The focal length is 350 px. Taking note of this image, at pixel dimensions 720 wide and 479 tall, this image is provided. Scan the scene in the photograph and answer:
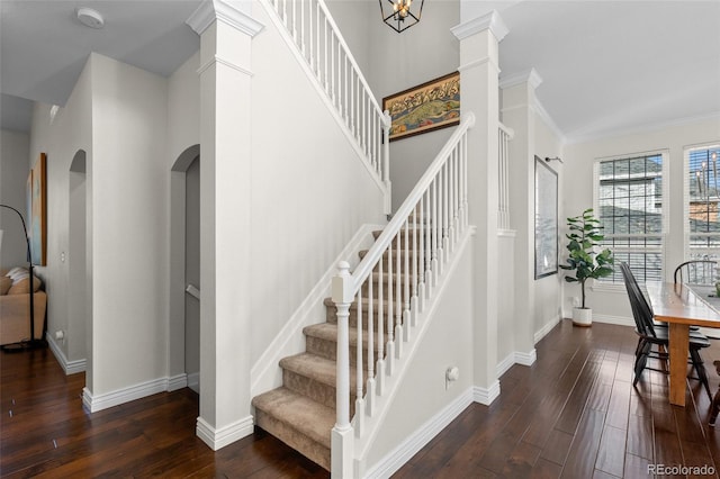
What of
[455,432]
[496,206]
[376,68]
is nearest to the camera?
[455,432]

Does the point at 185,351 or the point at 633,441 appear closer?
the point at 633,441

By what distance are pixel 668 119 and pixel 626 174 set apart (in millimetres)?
844

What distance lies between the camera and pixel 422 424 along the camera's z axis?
2.14 meters

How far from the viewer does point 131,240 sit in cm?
283

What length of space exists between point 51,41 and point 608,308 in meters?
6.98

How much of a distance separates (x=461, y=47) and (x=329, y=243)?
6.48ft

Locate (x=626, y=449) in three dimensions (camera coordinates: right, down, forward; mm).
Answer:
(1580, 1246, 2055)

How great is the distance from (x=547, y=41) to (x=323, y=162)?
2.20 metres

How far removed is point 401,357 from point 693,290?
3.43 meters

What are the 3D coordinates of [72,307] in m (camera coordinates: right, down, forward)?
(-2.79, 0.66, 3.35)

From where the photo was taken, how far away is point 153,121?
2928 mm

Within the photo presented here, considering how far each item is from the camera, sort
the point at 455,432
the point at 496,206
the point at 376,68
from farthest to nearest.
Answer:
the point at 376,68 → the point at 496,206 → the point at 455,432

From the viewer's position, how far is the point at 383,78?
4.61 metres

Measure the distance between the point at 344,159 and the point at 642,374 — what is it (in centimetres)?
337

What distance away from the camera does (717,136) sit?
14.8 feet

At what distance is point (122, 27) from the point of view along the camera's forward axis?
234 centimetres

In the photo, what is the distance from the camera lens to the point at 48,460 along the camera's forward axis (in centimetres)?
202

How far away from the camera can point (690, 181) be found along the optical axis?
4.72 metres

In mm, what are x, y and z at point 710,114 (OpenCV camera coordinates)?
(4554, -1630, 4496)

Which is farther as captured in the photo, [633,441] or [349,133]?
[349,133]

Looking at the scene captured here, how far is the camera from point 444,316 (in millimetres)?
2410
